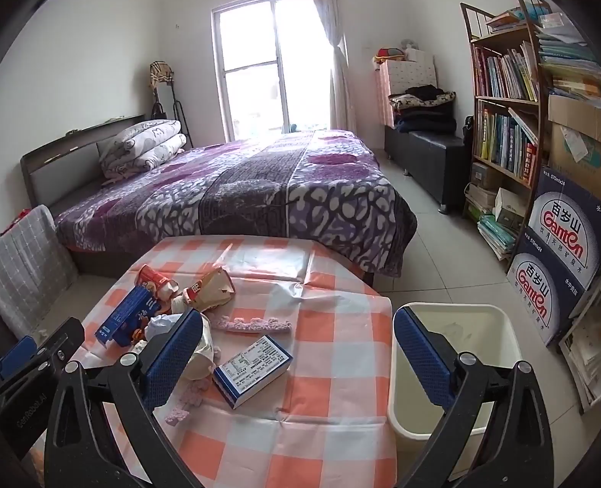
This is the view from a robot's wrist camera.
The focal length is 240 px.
How far back from the lens is the table at x=338, y=301? 0.37 m.
The point at x=314, y=48 and the table at x=338, y=301: distance? 2.66 m.
distance camera the point at x=447, y=138 1.13 m.
Relative to the camera, is the point at x=389, y=142 farther off than the point at x=376, y=281? Reply YES or NO. YES.
What distance is there between the point at x=346, y=75 and the point at x=100, y=289? 2.65 m.
How long would a straight line from the point at x=447, y=138 to the point at x=389, y=142 be? 0.96 m.
I need to know: is the point at x=289, y=129 nearer the camera than the point at x=100, y=289 is? Reply YES or NO. NO.
If I'm looking through this camera, how far away is the point at x=346, y=75? 1.91 m.
